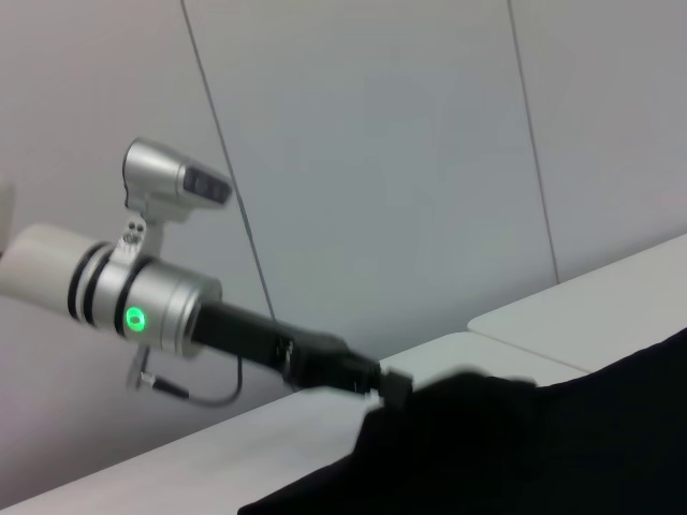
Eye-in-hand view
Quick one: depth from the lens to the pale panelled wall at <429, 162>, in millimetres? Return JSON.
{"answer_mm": 817}
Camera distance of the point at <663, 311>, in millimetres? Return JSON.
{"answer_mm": 698}
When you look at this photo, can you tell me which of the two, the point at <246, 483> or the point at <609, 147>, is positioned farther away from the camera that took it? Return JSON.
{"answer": "point at <609, 147>"}
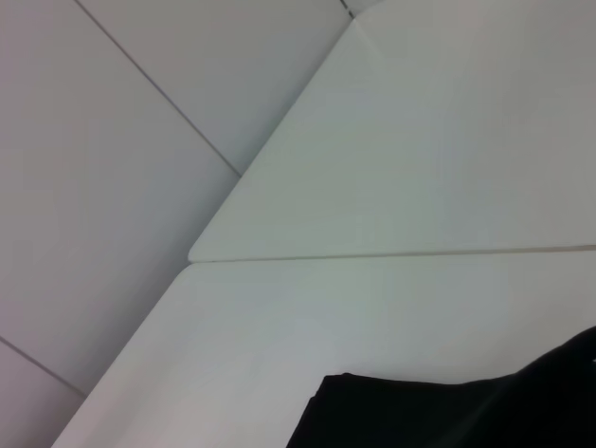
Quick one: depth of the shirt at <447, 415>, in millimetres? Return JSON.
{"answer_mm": 361}
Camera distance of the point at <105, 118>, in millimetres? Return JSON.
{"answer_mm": 792}
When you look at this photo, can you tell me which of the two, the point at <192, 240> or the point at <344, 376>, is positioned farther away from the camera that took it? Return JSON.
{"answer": "point at <192, 240>"}
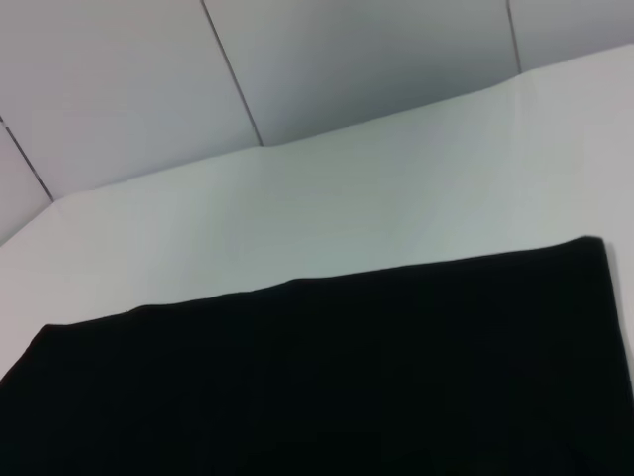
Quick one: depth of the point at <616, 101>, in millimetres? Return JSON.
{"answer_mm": 653}
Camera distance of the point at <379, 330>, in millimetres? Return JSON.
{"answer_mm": 440}
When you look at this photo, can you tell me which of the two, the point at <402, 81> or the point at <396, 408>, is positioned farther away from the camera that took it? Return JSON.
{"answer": "point at <402, 81>"}
